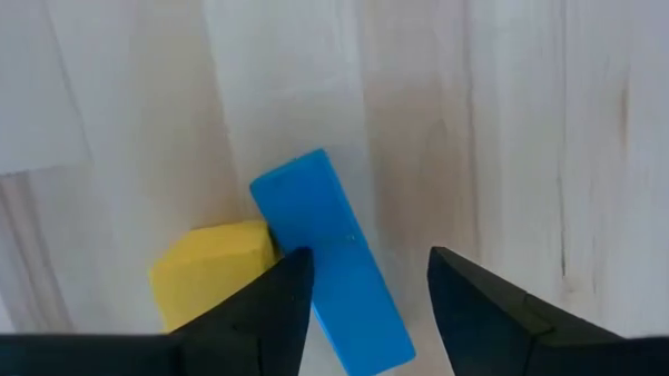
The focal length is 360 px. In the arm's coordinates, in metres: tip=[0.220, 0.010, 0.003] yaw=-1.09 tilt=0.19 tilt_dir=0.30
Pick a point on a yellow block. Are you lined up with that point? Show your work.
Yellow block: pixel (210, 283)
Going straight down, the gripper lands at: (372, 264)
Error right in the picture ≈ -0.044 m
Error up in the picture ≈ 0.000 m
Picture right, in the arm's axes = (cos(yaw), sin(yaw)) = (cos(-1.09), sin(-1.09)) = (0.462, -0.887)
Picture up, in the arm's axes = (-sin(yaw), cos(yaw)) = (0.887, 0.462)
Move = error right × picture right + error up × picture up = -0.044 × (0.462, -0.887) + 0.000 × (0.887, 0.462) = (-0.020, 0.039) m
New position = tip + move = (0.220, 0.010) + (-0.020, 0.039) = (0.200, 0.049) m
Length of the move = √((-0.020)² + 0.039²) = 0.044 m
Lined up (within 0.02 m)? 0.044 ≥ 0.02, so no
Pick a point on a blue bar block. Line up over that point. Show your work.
Blue bar block: pixel (330, 264)
Going straight down, the gripper lands at: (372, 264)
Error right in the picture ≈ -0.012 m
Error up in the picture ≈ 0.001 m
Picture right, in the arm's axes = (cos(yaw), sin(yaw)) = (cos(-1.09), sin(-1.09)) = (0.462, -0.887)
Picture up, in the arm's axes = (-sin(yaw), cos(yaw)) = (0.887, 0.462)
Move = error right × picture right + error up × picture up = -0.012 × (0.462, -0.887) + 0.001 × (0.887, 0.462) = (-0.005, 0.011) m
New position = tip + move = (0.220, 0.010) + (-0.005, 0.011) = (0.215, 0.021) m
Length of the move = √((-0.005)² + 0.011²) = 0.012 m
Lined up before moving (within 0.02 m)? 0.012 < 0.02, so yes
